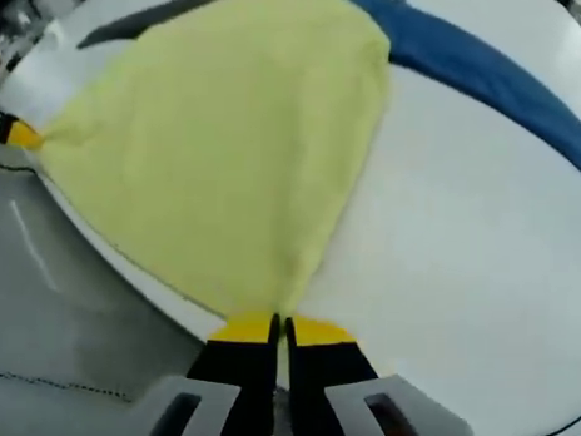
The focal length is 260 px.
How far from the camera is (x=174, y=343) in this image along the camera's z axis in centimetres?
13.9

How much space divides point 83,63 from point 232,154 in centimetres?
44.5

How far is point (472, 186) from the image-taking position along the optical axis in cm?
14.4

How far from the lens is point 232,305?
13.0 centimetres

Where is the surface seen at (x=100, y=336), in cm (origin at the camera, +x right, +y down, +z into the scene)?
(-13.8, 9.1, 14.5)

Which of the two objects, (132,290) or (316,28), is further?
(316,28)

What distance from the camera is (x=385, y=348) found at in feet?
0.395

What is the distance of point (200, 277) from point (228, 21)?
280 mm

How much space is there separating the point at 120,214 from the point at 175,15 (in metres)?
0.338

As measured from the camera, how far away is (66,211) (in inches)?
7.20

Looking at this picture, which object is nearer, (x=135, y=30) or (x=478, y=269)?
(x=478, y=269)

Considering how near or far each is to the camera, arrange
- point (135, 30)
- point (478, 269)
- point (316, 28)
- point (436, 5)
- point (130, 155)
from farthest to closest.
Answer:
point (135, 30) > point (436, 5) > point (316, 28) > point (130, 155) > point (478, 269)

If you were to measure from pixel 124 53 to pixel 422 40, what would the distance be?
0.358m

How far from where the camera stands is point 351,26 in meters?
0.205

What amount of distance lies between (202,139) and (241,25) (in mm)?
165

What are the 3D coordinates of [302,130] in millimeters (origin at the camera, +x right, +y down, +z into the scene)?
(8, -55, 161)

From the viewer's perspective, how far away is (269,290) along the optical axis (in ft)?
0.424

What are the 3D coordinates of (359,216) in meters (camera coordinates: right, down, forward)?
(0.040, -0.001, 0.149)

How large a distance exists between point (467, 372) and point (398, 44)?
0.872 ft

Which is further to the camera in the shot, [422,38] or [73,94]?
[73,94]

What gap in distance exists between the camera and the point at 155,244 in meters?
0.151

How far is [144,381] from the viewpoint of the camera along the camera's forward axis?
132 millimetres

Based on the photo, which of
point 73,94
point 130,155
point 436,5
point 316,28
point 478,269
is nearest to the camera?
point 478,269
